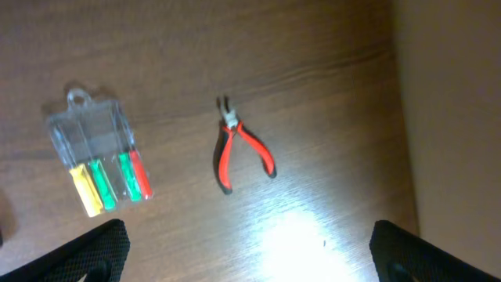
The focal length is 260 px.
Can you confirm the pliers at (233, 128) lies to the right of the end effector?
No.
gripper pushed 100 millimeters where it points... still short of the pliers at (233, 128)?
Yes.
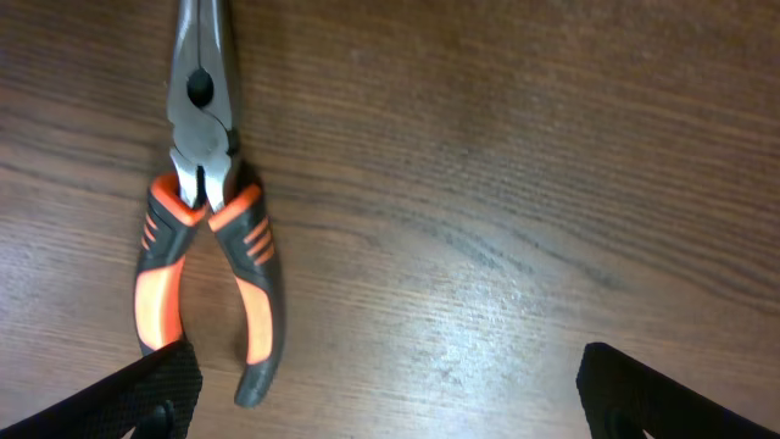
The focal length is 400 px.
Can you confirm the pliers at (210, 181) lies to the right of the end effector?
No.
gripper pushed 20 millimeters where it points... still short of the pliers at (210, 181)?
Yes.
